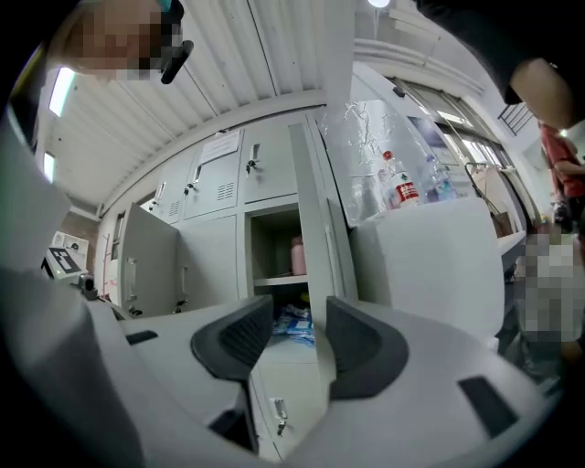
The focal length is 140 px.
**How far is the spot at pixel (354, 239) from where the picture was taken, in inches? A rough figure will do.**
15 inches

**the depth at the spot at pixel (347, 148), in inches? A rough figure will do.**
19 inches

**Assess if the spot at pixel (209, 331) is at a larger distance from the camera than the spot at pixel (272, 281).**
no

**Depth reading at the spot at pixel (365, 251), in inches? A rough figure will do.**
14 inches

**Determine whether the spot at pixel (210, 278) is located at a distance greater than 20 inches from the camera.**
no

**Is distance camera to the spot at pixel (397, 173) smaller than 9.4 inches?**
no

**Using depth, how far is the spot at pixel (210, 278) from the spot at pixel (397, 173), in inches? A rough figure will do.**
27 inches

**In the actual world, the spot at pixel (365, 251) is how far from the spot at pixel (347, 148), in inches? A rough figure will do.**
16 inches

